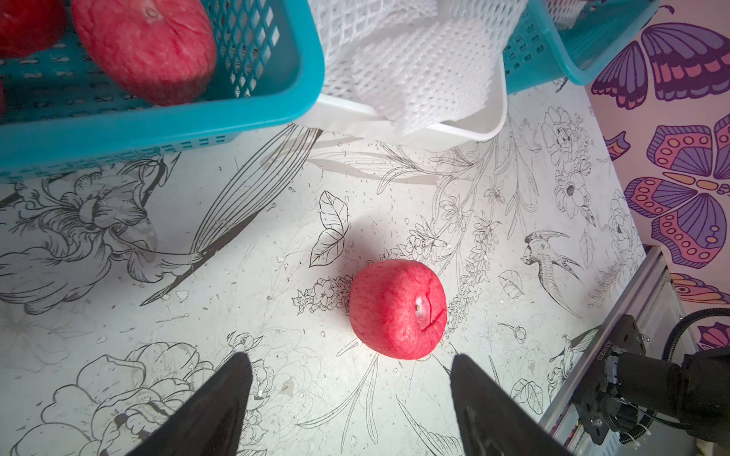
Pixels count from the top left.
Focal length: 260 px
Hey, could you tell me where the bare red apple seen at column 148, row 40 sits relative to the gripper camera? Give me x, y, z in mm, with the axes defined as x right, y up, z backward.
(-109, 92, -136)
